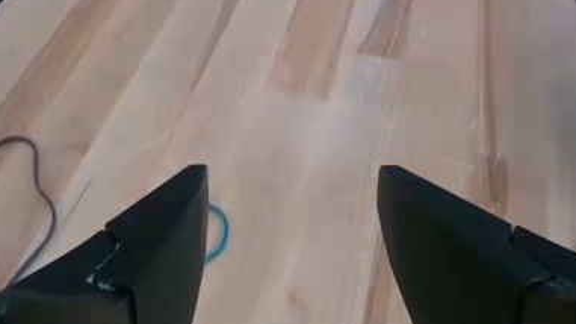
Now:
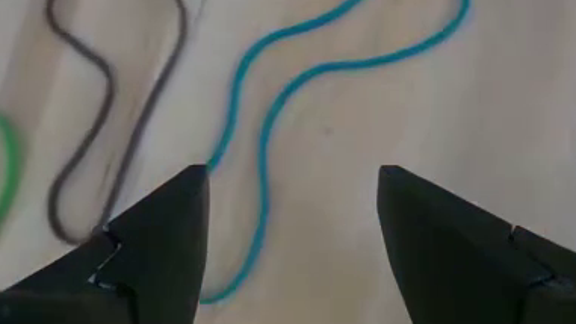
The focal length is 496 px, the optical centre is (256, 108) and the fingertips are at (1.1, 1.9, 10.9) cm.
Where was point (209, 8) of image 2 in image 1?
[71, 219]
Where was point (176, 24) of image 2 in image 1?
[47, 227]
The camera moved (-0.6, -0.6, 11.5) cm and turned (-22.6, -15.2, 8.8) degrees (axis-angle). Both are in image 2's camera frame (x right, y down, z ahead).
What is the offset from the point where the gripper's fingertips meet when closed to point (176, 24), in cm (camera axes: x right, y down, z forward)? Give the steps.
Match in image 1: (47, 227)
Lens distortion: small
With the camera's turn undone = (47, 227) rotated by (22.6, 15.2, -8.8) degrees = (197, 45)
Shift in x = 197 - 176 = 21 px
Pixels from centre = 197 - 256 = -59 px
Depth = (focal length * move right - pixels from centre * move ahead) / shift = (496 * (-0.6) - (-59) * 11.5) / 21 = (-297.6 - (-678.5)) / 21 = 380.9 / 21 = 18.1 cm
Right of the camera = (x - centre x) * depth / focal length = (176 - 256) * 18.1 / 496 = -2.9 cm
Down from the camera = (y - centre y) * depth / focal length = (24 - 108) * 18.1 / 496 = -3.1 cm
Offset = (right, down, depth) - fingertips = (-2.9, -3.1, 18.1) - (1.1, 1.9, 10.9) = (-4.0, -5.0, 7.2) cm
Would closing now pinch that exact spot? no
